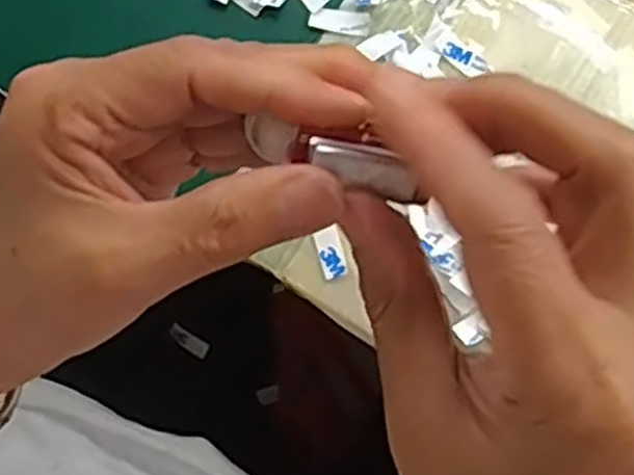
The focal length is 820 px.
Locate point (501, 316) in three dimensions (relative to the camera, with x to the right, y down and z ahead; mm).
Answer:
(39, 16, 178)

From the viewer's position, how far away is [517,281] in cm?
17.5

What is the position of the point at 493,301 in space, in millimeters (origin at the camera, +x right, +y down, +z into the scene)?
(37, 13, 178)

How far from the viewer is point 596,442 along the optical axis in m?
0.17

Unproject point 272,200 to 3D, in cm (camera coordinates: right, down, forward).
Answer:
(-1.1, -1.0, 20.1)

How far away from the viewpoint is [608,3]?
353 millimetres

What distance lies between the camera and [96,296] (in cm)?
20.8

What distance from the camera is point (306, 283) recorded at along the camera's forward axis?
34.8 centimetres

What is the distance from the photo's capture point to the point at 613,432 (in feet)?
0.57

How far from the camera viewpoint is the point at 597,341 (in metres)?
0.18

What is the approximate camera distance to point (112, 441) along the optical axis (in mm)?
437

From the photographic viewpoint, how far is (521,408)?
182 mm
